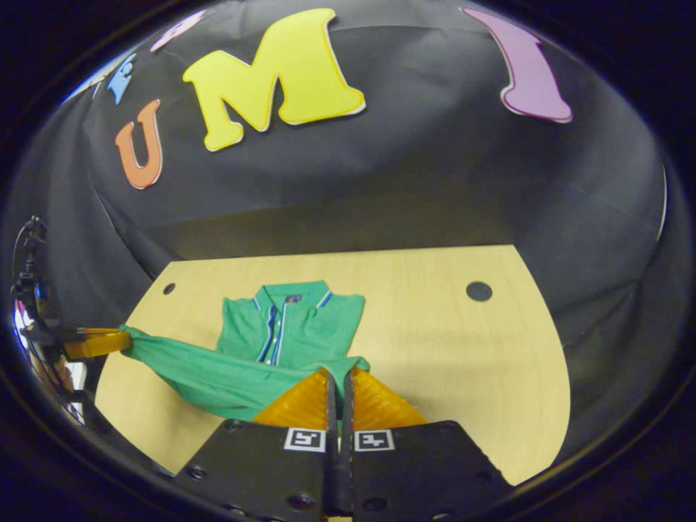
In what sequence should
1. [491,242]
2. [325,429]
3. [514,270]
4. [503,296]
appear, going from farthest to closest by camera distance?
[491,242] → [514,270] → [503,296] → [325,429]

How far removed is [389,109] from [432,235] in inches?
12.20

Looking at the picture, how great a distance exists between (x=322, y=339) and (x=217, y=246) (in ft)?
1.50

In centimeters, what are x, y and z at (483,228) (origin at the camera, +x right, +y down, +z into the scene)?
(29.2, -8.1, 43.7)

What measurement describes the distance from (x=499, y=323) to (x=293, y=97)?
56.4 centimetres

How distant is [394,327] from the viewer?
1.255 feet

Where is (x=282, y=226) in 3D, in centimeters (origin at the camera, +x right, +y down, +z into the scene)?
(-14.8, -8.9, 50.7)

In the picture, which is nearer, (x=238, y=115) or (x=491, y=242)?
(x=238, y=115)

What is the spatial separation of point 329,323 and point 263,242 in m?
0.30

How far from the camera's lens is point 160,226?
56.1 cm

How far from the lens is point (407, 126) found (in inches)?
11.49

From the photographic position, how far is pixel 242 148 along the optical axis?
368 millimetres

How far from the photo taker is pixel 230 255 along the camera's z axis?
63.4cm

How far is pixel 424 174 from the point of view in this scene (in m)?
0.35

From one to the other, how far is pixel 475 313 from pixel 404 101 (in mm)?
419

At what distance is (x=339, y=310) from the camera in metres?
0.43

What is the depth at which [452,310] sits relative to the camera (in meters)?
0.39

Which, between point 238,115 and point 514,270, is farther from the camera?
point 514,270

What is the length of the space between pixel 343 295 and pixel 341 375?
34.8 centimetres

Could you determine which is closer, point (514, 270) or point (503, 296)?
point (503, 296)

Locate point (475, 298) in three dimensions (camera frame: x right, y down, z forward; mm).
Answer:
(245, 80, 394)

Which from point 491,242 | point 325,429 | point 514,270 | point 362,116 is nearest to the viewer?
point 325,429

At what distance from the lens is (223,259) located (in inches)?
25.74
